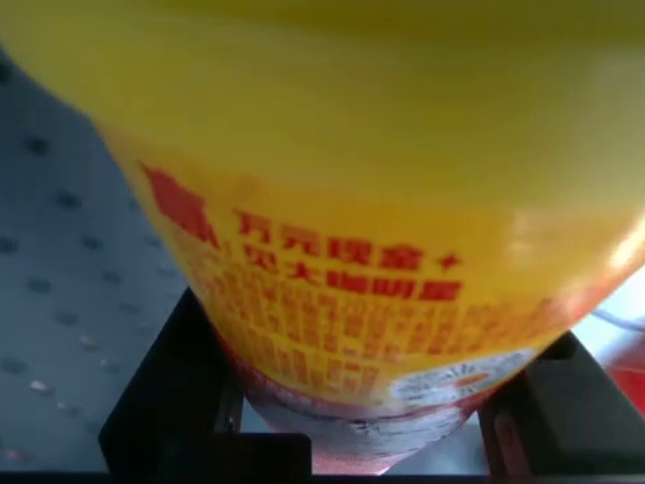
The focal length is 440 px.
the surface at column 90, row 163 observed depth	156 millimeters
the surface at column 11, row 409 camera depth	172 millimeters
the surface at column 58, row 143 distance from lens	141 millimeters
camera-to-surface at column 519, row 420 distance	78 millimeters
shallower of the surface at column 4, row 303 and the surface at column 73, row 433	The surface at column 4, row 303
